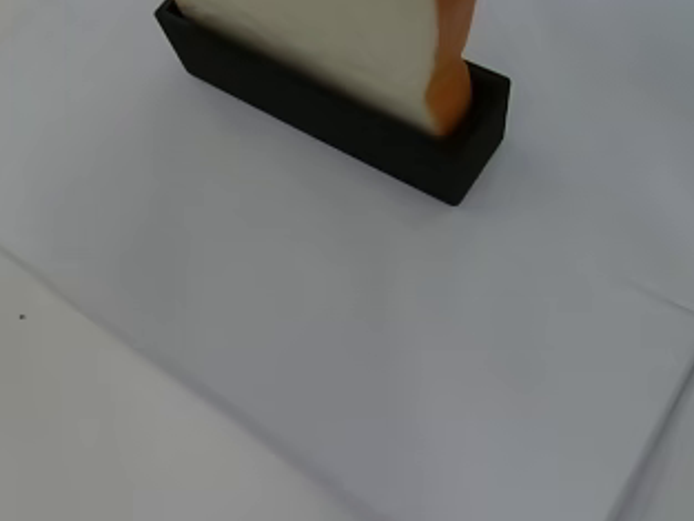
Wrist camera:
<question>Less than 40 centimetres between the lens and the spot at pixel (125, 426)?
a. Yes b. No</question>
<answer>a</answer>
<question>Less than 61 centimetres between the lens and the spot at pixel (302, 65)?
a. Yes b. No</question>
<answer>a</answer>
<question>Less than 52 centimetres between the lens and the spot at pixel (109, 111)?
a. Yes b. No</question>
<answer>a</answer>
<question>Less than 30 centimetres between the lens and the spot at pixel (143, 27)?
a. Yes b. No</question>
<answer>b</answer>
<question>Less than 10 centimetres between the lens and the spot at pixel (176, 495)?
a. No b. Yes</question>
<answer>a</answer>
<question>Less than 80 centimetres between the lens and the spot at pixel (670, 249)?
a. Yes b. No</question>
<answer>a</answer>
